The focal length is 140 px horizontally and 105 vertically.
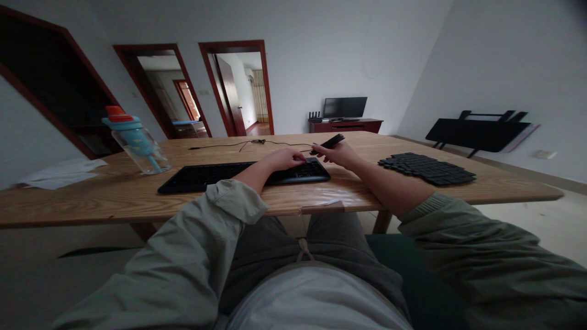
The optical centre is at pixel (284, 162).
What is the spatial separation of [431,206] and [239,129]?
3.181m

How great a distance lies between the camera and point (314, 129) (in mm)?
2496

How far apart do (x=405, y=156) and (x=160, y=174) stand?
79.9cm

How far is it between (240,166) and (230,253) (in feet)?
0.950

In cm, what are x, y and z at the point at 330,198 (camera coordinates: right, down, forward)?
(9.7, 10.0, 29.8)

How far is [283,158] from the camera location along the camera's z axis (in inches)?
13.50

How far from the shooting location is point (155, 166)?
45.9 centimetres

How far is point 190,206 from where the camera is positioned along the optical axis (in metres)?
0.221

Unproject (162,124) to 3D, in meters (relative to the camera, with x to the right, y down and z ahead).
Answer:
(-2.258, -0.952, 2.632)

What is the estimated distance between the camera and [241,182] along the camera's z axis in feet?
0.811

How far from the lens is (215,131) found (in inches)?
106.19

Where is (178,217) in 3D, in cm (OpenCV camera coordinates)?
(-14.8, 10.1, 19.9)

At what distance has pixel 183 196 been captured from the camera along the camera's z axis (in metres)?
0.329

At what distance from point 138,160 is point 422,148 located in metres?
1.017

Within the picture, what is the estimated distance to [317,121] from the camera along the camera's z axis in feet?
8.072

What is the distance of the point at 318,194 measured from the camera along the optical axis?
31.5cm
